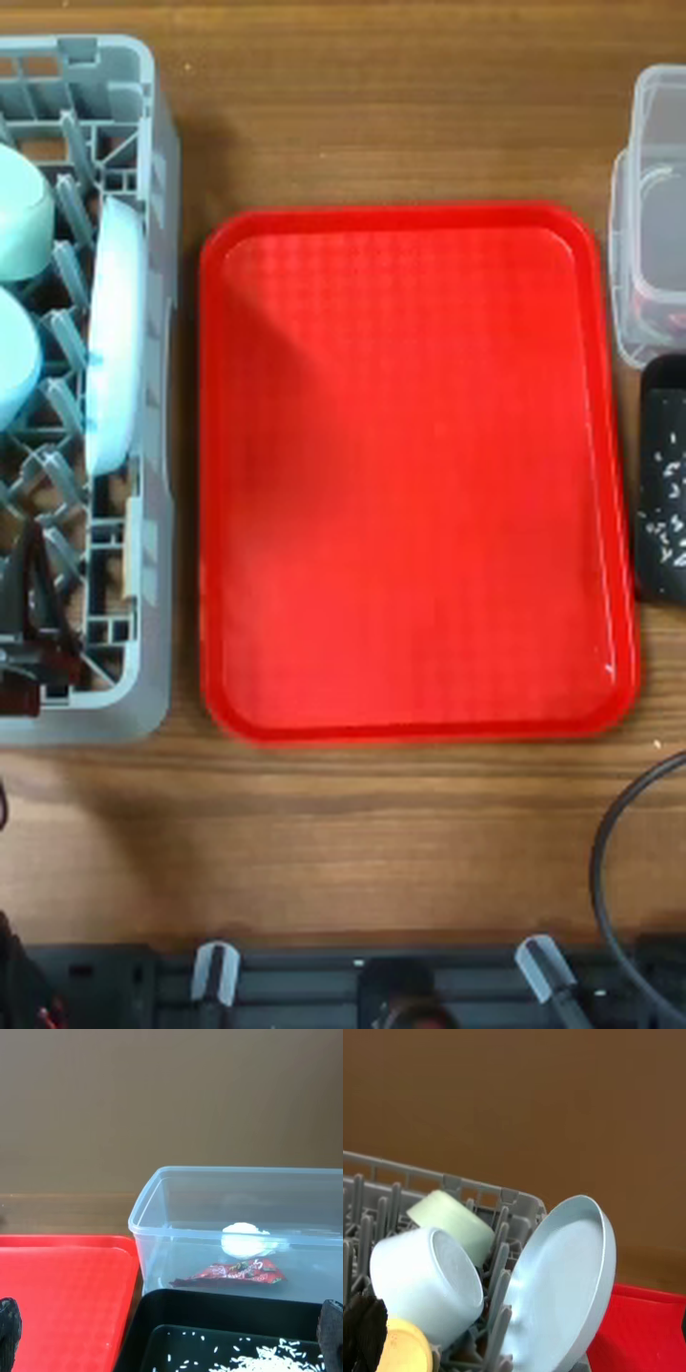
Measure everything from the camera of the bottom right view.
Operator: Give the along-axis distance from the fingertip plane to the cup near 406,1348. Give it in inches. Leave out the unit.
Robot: 2.3
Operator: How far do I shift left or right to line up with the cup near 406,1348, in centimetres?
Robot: left by 7.8
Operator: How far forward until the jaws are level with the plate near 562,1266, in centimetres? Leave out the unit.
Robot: 19.1
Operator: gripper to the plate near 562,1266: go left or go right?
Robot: right
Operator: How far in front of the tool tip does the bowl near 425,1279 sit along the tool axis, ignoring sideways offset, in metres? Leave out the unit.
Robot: 0.121
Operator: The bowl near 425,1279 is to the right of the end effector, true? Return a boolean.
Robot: false
